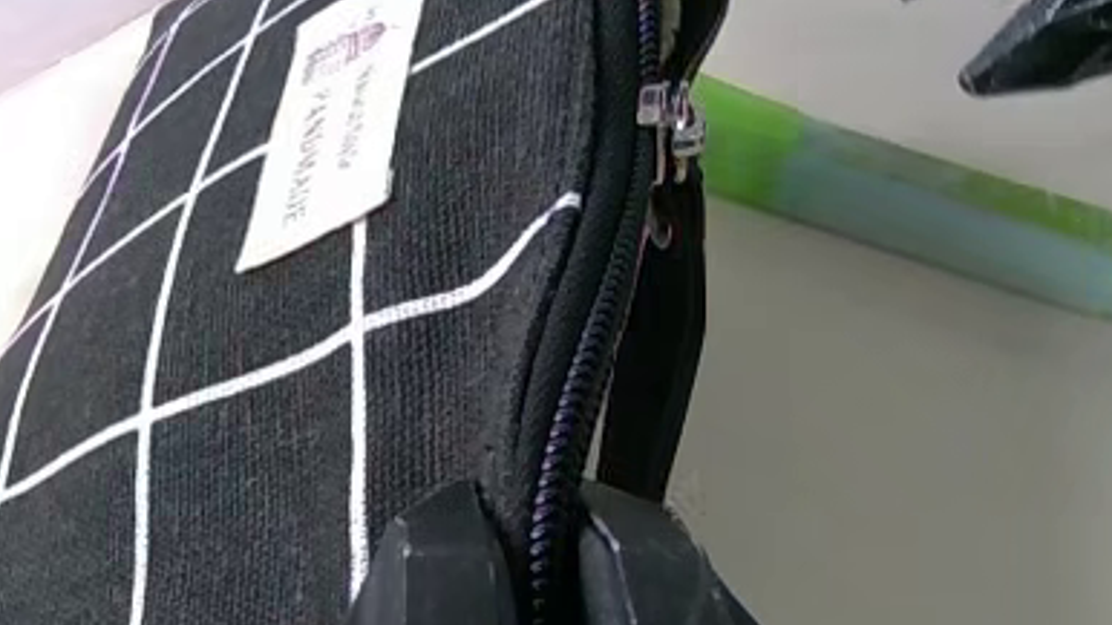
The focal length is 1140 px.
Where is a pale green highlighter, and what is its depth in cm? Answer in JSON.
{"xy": [1078, 254], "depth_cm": 21.8}
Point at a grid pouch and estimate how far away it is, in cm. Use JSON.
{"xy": [387, 203], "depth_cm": 13.9}
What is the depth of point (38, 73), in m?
0.269
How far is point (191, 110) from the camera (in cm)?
20.7
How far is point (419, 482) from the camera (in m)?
0.109
